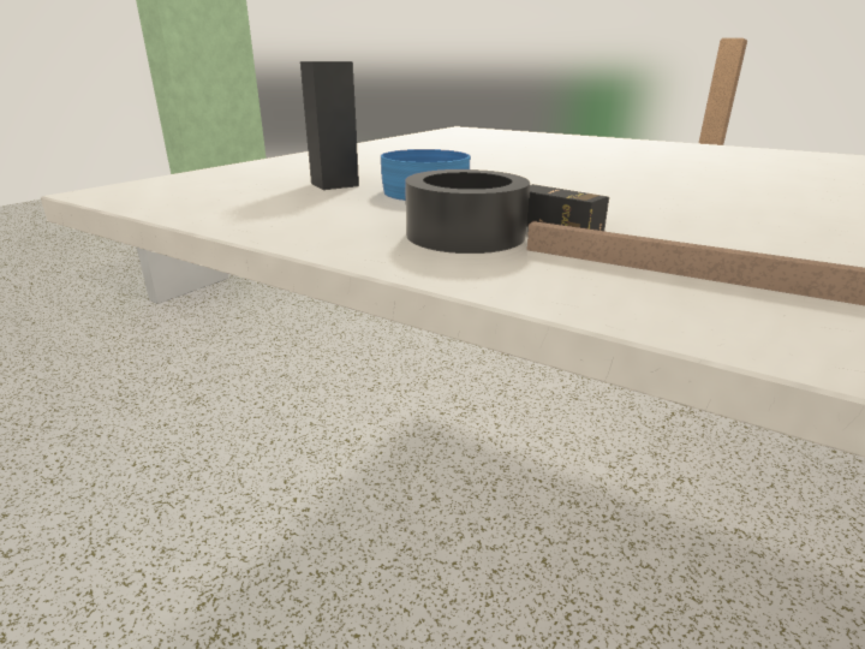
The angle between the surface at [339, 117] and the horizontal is 90°.
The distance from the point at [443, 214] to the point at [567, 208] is 12 centimeters.
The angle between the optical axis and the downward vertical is 64°.
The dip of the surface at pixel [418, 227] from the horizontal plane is 90°.
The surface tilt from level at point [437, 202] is 90°.
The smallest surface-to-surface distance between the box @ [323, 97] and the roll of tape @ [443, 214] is 19 centimeters.
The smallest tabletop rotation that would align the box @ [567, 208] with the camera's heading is 48°.
